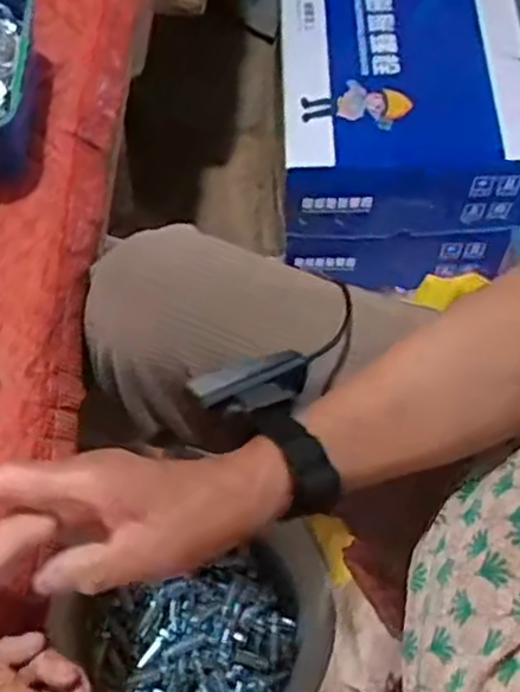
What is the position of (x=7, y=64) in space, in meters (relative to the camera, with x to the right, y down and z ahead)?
(-0.179, -0.197, 0.530)

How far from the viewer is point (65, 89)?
60.1 cm

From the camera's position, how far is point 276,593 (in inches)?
31.01

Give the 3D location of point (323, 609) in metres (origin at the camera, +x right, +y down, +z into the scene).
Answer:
(0.060, 0.253, 0.701)

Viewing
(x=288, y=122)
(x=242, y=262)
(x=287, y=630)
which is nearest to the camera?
(x=242, y=262)

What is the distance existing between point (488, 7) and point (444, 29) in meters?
0.085

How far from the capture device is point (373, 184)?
877 millimetres

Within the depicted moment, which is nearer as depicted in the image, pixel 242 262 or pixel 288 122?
pixel 242 262

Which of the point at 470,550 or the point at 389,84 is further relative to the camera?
the point at 389,84

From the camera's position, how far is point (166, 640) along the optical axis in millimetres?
720

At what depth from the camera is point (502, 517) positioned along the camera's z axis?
43.6cm

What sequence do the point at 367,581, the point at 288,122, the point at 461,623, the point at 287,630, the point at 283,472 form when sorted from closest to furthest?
1. the point at 283,472
2. the point at 461,623
3. the point at 367,581
4. the point at 287,630
5. the point at 288,122

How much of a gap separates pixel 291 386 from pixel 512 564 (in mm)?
154

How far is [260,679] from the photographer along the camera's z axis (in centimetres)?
74.4

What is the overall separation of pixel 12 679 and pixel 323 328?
287 millimetres

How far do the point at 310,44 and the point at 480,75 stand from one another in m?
0.204

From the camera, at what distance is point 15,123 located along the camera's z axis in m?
0.512

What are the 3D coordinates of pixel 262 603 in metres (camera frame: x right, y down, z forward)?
(0.002, 0.275, 0.776)

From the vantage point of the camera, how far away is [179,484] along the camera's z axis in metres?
0.364

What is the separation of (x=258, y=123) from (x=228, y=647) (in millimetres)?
788

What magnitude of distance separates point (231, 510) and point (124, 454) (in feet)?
0.197

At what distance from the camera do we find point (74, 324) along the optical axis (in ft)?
1.706

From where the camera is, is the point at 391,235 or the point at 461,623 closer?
the point at 461,623
